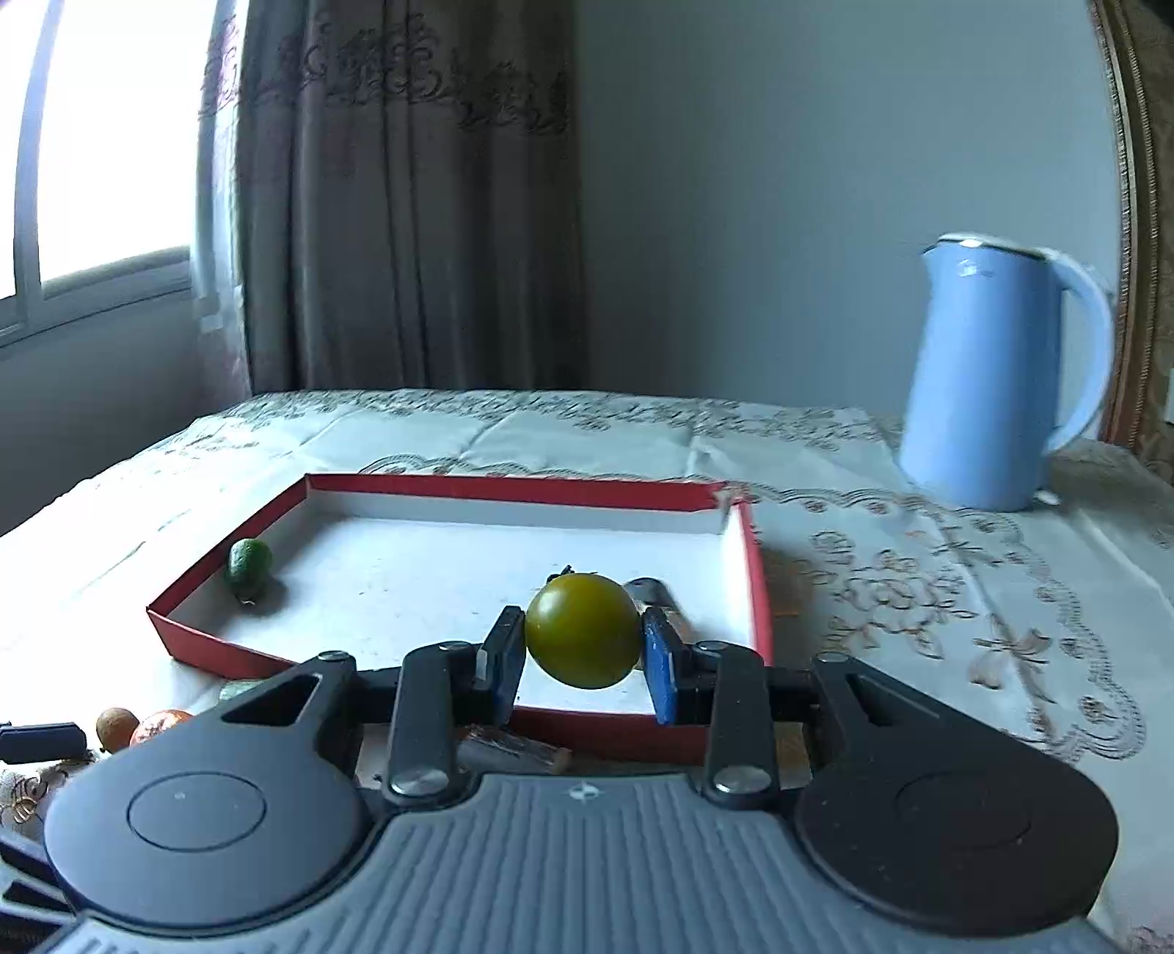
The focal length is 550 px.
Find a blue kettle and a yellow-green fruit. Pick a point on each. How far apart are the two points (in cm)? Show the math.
Blue kettle: at (980, 439), depth ≈ 36.6 cm
Yellow-green fruit: at (585, 634), depth ≈ 12.3 cm
Gap in the image plane ≈ 33.7 cm
Depth gap = 36.6 - 12.3 = 24.3 cm
Total distance = √(gap in the image plane² + depth gap²) = √(33.7² + 24.3²) = 41.5 cm
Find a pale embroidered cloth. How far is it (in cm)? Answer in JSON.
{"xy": [1037, 621], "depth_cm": 24.2}
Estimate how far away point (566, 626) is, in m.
0.12
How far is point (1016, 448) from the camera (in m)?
0.35
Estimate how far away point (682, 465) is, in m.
0.46
